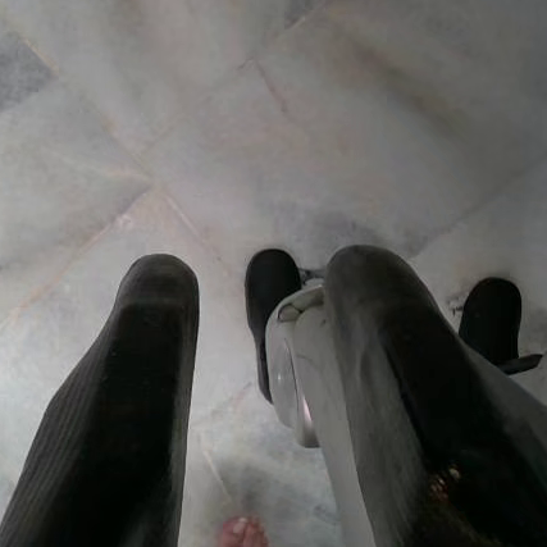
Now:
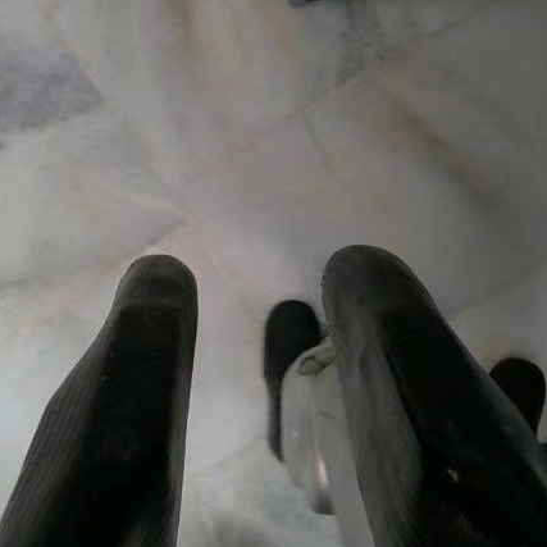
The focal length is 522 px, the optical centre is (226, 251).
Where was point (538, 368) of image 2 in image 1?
[515, 285]
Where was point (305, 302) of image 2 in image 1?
[281, 250]
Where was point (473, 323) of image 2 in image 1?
[447, 249]
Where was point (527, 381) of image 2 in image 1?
[504, 303]
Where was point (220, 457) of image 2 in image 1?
[216, 406]
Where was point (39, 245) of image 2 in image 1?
[14, 227]
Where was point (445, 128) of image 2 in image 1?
[401, 57]
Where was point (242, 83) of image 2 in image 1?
[190, 38]
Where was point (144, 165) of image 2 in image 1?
[103, 136]
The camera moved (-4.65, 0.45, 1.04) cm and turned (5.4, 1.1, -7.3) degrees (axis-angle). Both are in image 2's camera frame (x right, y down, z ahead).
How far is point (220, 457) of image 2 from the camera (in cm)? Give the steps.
In image 1: (216, 406)
Lens distortion: small
With the camera's turn undone = (216, 406) rotated by (-5.4, -1.1, 7.3) degrees = (182, 458)
Disparity in x = 182 - 220 = -38 px
Pixels from centre = 182 - 226 = -44 px
Depth = (focal length × move right - pixels from centre × move ahead) / disparity = (522 × (-4.65) - (-44) × 1.04) / (-38) = (-2427.3 - (-45.76)) / (-38) = -2381.54 / (-38) = 62.7 cm
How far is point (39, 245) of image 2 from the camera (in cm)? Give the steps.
In image 1: (14, 227)
Lens distortion: small
With the camera's turn undone = (14, 227) rotated by (-5.4, -1.1, 7.3) degrees = (4, 249)
Disparity in x = 4 - 39 = -35 px
Pixels from centre = 4 - 226 = -222 px
Depth = (focal length × move right - pixels from centre × move ahead) / disparity = (522 × (-4.65) - (-222) × 1.04) / (-35) = (-2427.3 - (-230.88)) / (-35) = -2196.42 / (-35) = 62.8 cm
